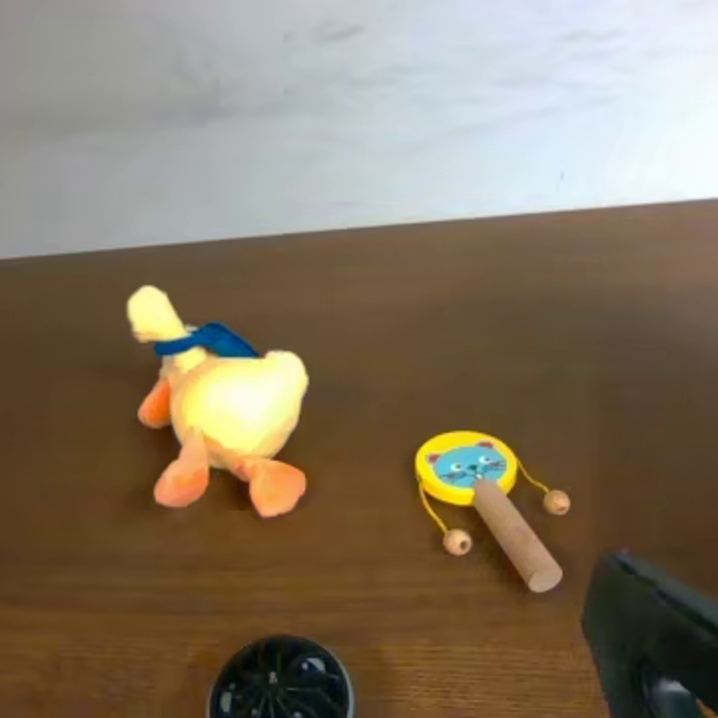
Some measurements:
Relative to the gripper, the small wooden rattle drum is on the right.
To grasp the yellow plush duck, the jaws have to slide left.
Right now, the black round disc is 16.1 centimetres from the gripper tips.
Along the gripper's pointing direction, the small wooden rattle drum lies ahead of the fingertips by 20.2 centimetres.
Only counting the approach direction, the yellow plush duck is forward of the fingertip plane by 22.2 centimetres.
